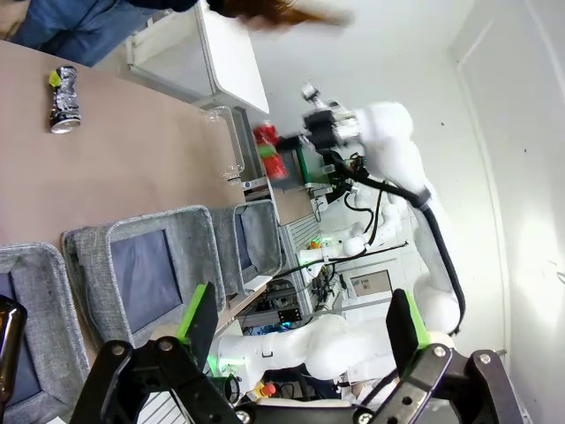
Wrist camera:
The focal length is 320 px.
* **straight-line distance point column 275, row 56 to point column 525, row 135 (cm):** 242.8
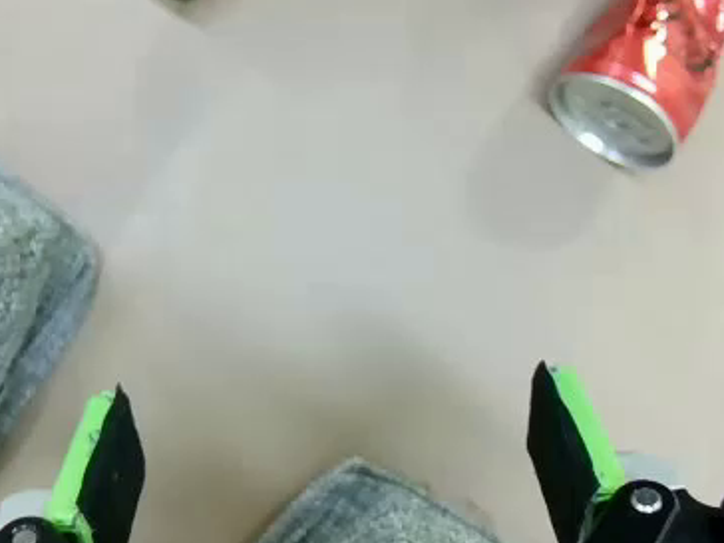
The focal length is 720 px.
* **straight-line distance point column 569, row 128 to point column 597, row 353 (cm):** 8.8
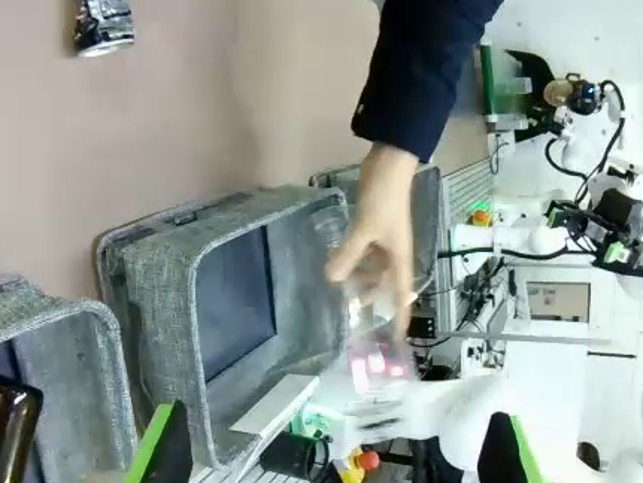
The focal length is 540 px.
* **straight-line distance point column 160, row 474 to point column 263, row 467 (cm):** 87.3
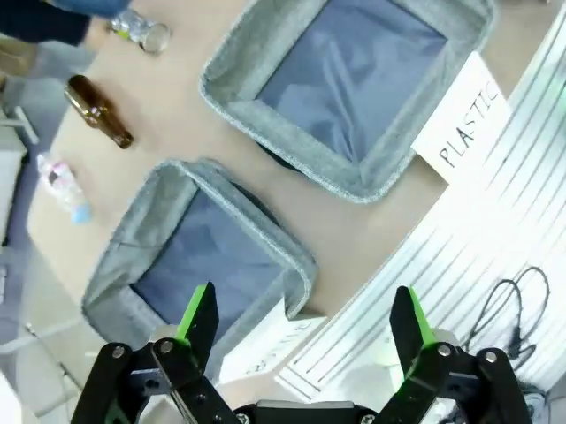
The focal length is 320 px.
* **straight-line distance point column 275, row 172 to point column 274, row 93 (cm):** 10.4
